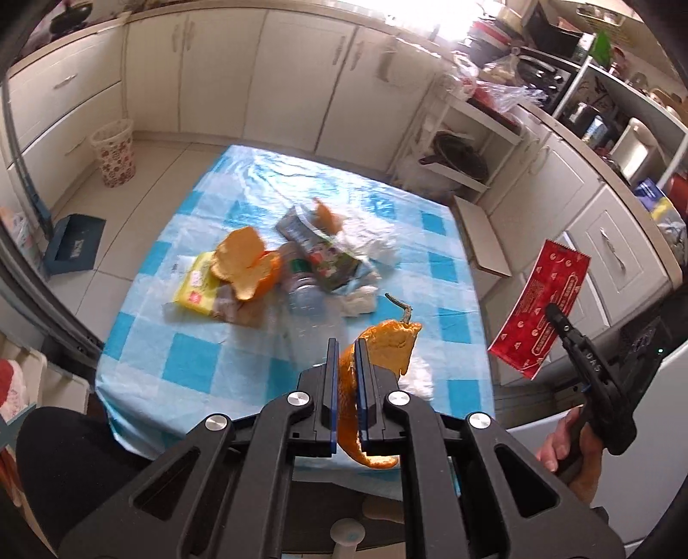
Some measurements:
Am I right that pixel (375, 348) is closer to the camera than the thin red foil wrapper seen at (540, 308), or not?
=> yes
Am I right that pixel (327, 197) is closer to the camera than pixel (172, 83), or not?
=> yes
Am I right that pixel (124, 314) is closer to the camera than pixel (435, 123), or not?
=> yes
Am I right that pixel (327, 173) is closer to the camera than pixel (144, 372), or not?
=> no
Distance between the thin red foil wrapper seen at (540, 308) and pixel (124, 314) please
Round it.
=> approximately 47 cm
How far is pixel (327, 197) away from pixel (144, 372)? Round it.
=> approximately 38 cm
